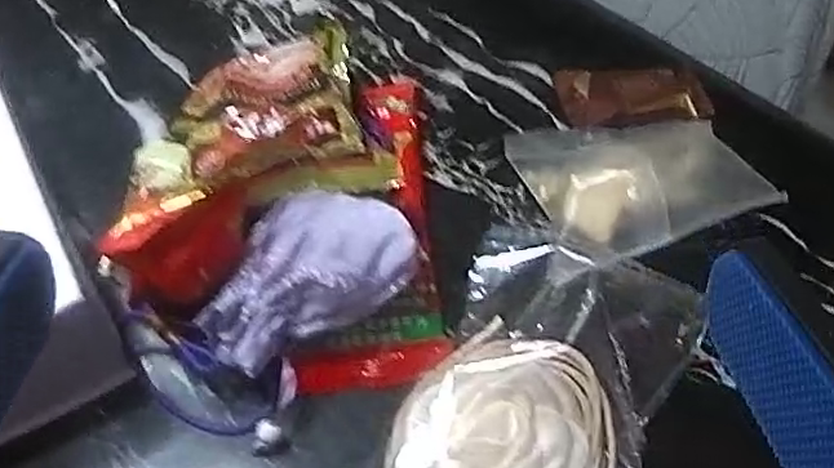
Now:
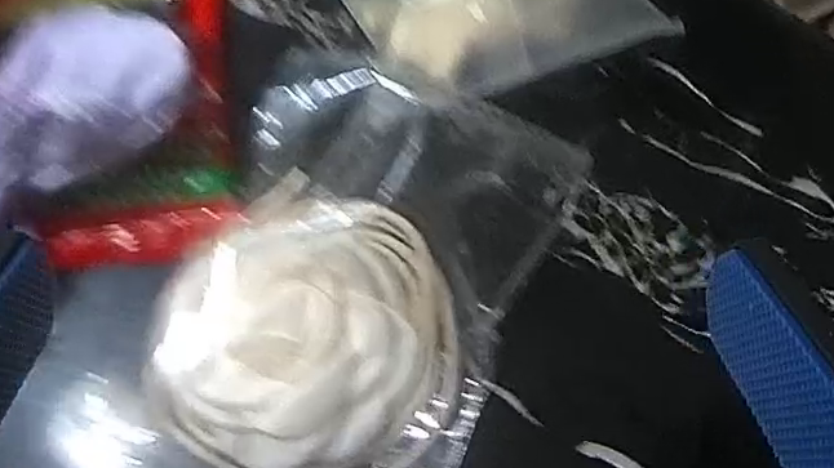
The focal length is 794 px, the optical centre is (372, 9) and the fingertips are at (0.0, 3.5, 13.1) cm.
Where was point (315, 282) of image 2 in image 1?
[514, 401]
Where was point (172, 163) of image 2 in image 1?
[397, 311]
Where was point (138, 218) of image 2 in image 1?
[377, 355]
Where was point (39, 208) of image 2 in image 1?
[298, 348]
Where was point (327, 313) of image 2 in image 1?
[522, 424]
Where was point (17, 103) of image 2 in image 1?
[284, 272]
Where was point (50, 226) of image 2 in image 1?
[305, 360]
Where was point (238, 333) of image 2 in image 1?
[457, 440]
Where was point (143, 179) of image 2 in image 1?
[376, 325]
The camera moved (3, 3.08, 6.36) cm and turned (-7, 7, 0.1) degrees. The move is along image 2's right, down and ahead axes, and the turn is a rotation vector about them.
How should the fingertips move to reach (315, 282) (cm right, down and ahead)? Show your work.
Same point in image 1: (514, 401)
Lens distortion: too large to triangulate
Depth ~ 18.0 cm
Right of the camera ~ -1.4 cm
Down from the camera ~ 6.5 cm
From the fingertips = (right, down, depth) - fingertips = (-1.4, 6.5, 18.0) - (0.0, 3.5, 13.1) = (-1.4, 3.0, 4.9) cm
Is that point where the fingertips would close? no
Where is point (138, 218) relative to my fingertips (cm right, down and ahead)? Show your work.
Same point in image 1: (377, 355)
Lens distortion: too large to triangulate
Depth ~ 19.9 cm
Right of the camera ~ -6.2 cm
Down from the camera ~ 5.6 cm
From the fingertips = (right, down, depth) - fingertips = (-6.2, 5.6, 19.9) - (0.0, 3.5, 13.1) = (-6.2, 2.1, 6.8) cm
Is that point where the fingertips would close? no
